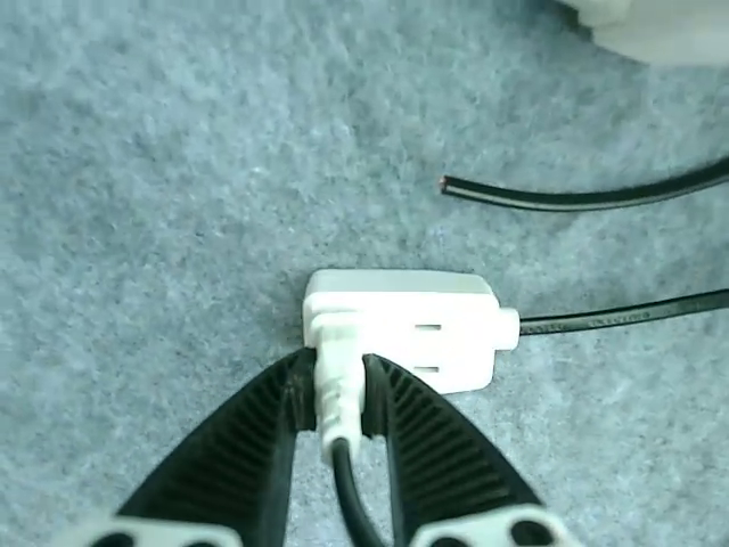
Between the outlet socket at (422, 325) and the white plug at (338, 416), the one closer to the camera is the white plug.
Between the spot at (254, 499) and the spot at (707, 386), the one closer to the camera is the spot at (254, 499).
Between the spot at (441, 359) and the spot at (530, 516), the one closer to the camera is the spot at (530, 516).
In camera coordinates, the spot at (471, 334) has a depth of 5.3 inches.
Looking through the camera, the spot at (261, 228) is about 5.5 inches away.
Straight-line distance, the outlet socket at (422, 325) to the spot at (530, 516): 2.4 inches.
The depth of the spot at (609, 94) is 5.2 inches.
